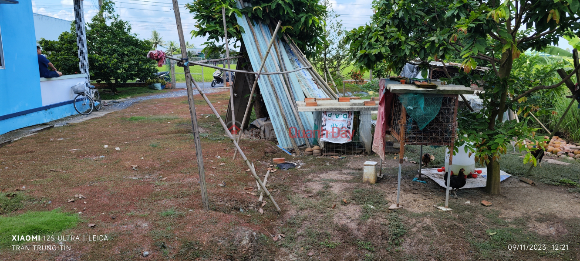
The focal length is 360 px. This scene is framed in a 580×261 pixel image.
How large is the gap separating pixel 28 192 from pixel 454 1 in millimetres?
6034

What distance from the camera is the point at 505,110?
16.4ft

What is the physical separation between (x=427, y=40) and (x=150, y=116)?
9.18 m

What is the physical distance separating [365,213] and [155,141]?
5.20 m

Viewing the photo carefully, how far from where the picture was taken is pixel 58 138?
8.12m

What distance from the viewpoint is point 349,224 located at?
174 inches

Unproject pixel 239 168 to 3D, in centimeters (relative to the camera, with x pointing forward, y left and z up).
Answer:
(647, 91, -69)

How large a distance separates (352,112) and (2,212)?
566 centimetres

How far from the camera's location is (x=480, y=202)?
193 inches

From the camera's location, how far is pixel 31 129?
29.5 feet

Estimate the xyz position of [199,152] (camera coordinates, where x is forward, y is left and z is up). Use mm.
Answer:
(4344, 1093, -261)

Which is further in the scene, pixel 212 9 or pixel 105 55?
pixel 105 55

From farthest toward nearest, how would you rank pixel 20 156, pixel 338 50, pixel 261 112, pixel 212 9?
pixel 338 50, pixel 261 112, pixel 212 9, pixel 20 156

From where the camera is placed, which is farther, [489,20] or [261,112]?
[261,112]

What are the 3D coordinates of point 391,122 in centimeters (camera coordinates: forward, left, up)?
(527, -149, 12)

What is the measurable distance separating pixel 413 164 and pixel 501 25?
303 centimetres

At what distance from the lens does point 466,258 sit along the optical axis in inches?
146

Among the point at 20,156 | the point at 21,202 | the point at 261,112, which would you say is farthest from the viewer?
the point at 261,112

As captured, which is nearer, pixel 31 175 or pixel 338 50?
pixel 31 175

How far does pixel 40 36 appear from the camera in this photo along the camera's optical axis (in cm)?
2344

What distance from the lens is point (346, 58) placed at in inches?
575

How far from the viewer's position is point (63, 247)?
334 cm

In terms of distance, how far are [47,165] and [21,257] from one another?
10.7ft
